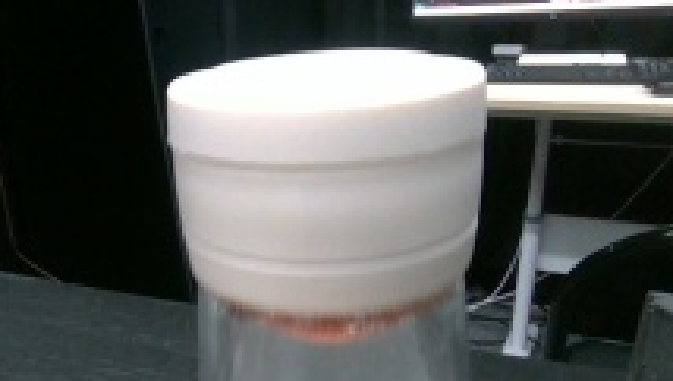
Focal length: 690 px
I'm wondering how far pixel (627, 143) is from pixel (608, 114). I need it in cm. A rough figure will do. Answer in a sentence.
Answer:
Going straight from pixel (608, 114) to pixel (627, 143) covers 51 cm.
Is it the case that pixel (627, 284) is closer to the camera than pixel (633, 61)?
Answer:
yes
How far does the camera sit from pixel (608, 114) in cm? A rough figure will do. Answer in a sentence.
Answer:
Seen from the camera, pixel (608, 114) lies at a depth of 142 cm.
Pixel (501, 99) is how far from the camera in cm? A rough figure will do. Answer in a sentence.
Answer:
Seen from the camera, pixel (501, 99) lies at a depth of 152 cm.
I need to know which is nearer the camera, pixel (325, 42) or pixel (627, 143). Answer in a sentence.
Answer:
From the camera's viewpoint, the closer of pixel (325, 42) and pixel (627, 143) is pixel (627, 143).
Distance of pixel (668, 247) from the lens in cm? A rough figure will do. Answer in a sentence.
Answer:
From where the picture was taken, pixel (668, 247) is about 64 cm away.
how far is it pixel (627, 284) to pixel (633, 61)
I need it in cm. A rough figure will do. Answer in a sentence.
Answer:
The direct distance between pixel (627, 284) and pixel (633, 61) works out to 117 cm.
